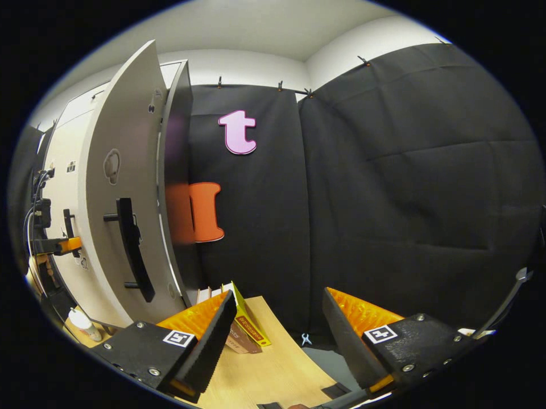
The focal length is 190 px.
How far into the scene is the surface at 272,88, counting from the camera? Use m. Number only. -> 0.404
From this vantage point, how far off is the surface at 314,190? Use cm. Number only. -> 42.3
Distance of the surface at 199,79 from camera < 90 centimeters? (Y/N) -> Y
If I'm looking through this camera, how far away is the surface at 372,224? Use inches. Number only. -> 11.3
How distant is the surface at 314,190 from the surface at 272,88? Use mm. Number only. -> 338
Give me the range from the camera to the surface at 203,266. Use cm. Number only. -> 35.5
